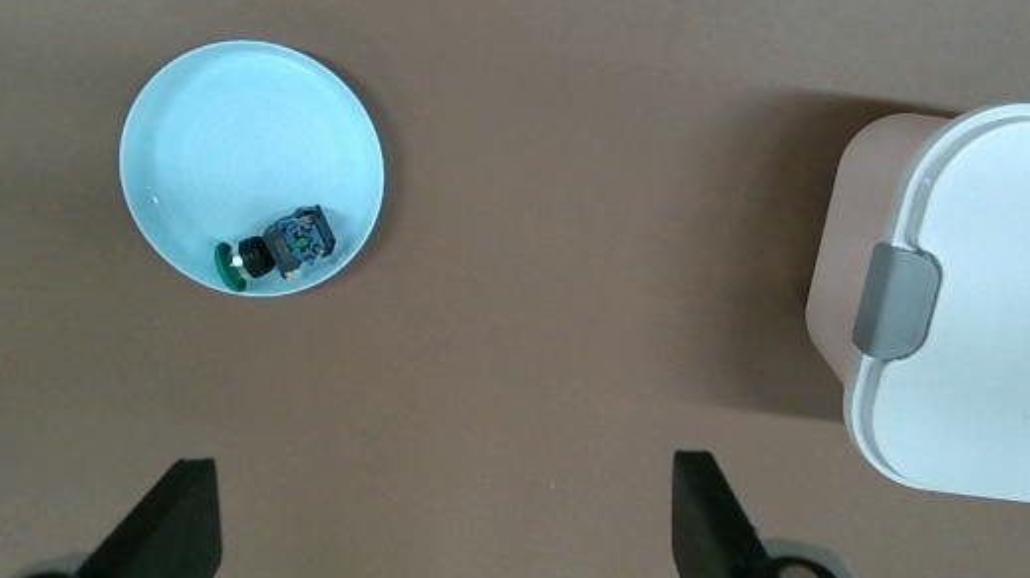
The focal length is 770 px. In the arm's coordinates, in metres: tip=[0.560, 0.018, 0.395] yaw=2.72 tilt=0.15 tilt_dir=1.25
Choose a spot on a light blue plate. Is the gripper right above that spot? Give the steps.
Light blue plate: pixel (243, 132)
Where the gripper would land: (475, 133)
Offset right in the image ≈ -0.165 m
Offset up in the image ≈ 0.006 m
Image right, in the arm's axes = (cos(yaw), sin(yaw)) = (cos(2.72), sin(2.72)) = (-0.912, 0.409)
Image up, in the arm's axes = (-sin(yaw), cos(yaw)) = (-0.409, -0.912)
Move = offset right · image right + offset up · image up = -0.165 · (-0.912, 0.409) + 0.006 · (-0.409, -0.912) = (0.148, -0.073) m
Goal = tip + move = (0.560, 0.018) + (0.148, -0.073) = (0.708, -0.055) m
Length of the move = √(0.148² + (-0.073)²) = 0.165 m
Lined up (within 0.02 m)? 0.165 ≥ 0.02, so no
